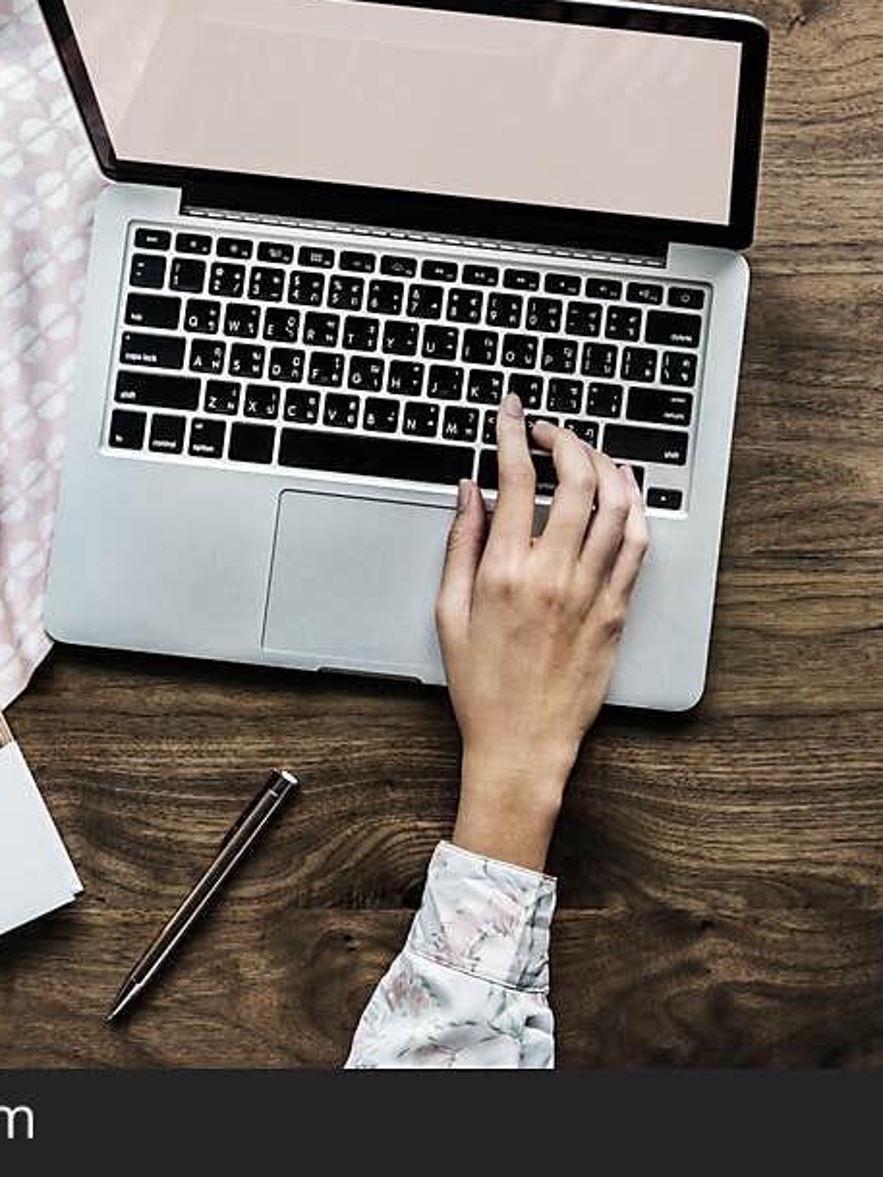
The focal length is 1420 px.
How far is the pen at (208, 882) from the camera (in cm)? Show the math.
Edges: (292, 773), (105, 1021)
Real size across the view ~ 16.9 cm
Size in the image = sqrt((292 - 105)**2 + (1021 - 773)**2) = 311 px
Depth = focal length * real size / size in the image = 1420 * 16.9 / 311 = 77.2 cm
